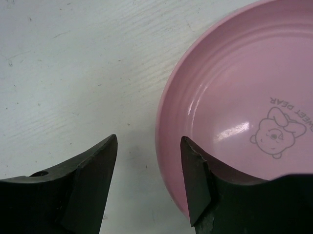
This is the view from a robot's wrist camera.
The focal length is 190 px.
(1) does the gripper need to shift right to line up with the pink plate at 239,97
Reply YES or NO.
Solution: YES
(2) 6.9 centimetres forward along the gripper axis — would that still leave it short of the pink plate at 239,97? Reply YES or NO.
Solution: NO
